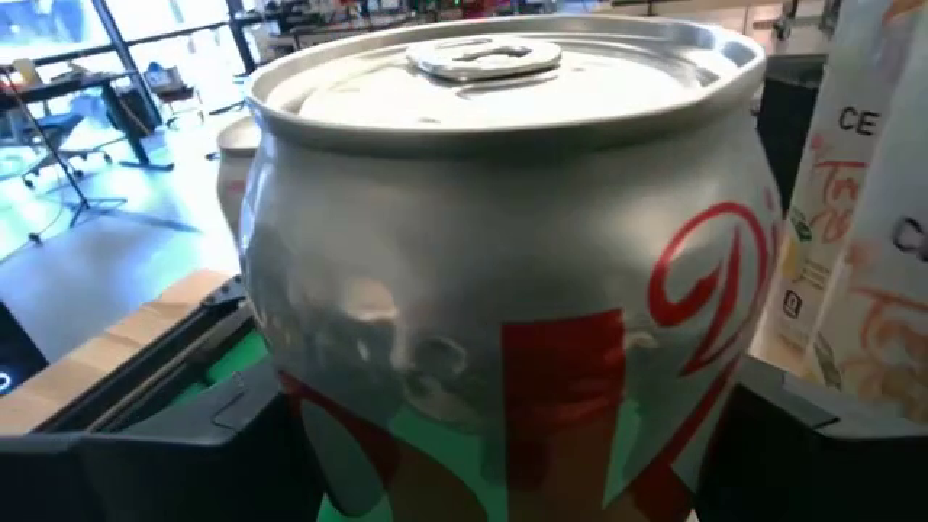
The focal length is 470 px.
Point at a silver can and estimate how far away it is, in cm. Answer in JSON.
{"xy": [511, 219], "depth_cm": 4.9}
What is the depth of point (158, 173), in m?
3.976
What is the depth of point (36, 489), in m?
0.035
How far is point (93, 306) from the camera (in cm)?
232.6
